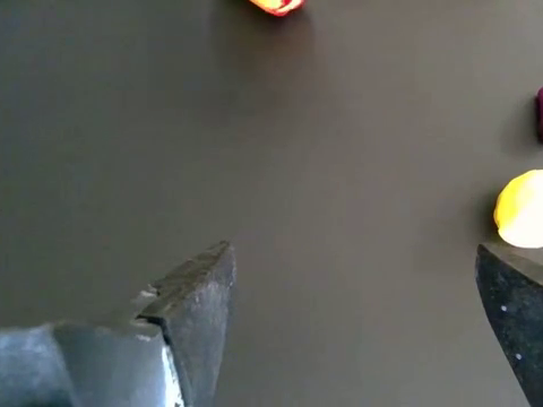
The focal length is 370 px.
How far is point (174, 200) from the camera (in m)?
0.256
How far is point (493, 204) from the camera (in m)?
0.292
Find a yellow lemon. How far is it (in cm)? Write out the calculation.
Location: (537, 201)
Edges: (536, 170), (536, 247)
Span in the image = 247 − 170 = 77 px
Actual span ≈ 5.6 cm
Distance = focal length × actual span ÷ span in the image = 370 × 5.6 ÷ 77 = 26.9 cm
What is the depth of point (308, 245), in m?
0.259
